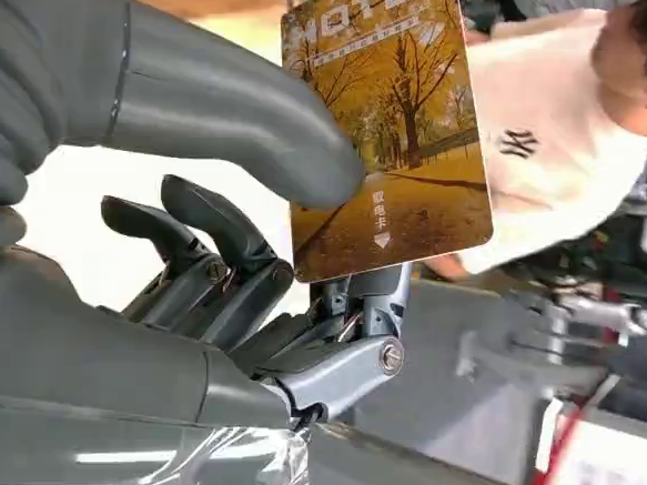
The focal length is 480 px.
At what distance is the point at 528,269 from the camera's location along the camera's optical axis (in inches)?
80.89

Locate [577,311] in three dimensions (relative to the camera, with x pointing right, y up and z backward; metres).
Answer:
(0.985, -0.266, -1.785)

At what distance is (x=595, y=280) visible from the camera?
1834 mm

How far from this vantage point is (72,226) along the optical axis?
1.100 ft

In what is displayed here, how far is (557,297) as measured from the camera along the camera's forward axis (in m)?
1.86

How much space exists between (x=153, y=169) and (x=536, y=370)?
11.011 feet

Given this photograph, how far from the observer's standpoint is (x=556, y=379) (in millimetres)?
3059

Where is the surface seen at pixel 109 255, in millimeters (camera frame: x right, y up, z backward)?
(-154, -10, -359)

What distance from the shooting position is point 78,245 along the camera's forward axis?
0.34 meters

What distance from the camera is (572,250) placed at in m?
1.89

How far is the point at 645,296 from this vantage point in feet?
5.64

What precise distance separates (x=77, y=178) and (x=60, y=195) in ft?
0.05

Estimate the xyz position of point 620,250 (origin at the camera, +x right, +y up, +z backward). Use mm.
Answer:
(1137, -29, -1749)

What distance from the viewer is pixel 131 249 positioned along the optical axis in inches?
14.74
